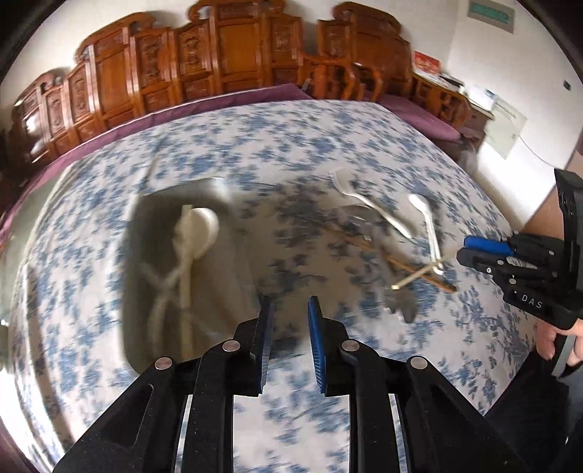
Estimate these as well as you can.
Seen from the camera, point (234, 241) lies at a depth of 261 mm.
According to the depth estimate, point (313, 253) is 255 mm from the camera.
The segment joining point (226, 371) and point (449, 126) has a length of 1410 mm.
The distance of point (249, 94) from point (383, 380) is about 1179 mm.
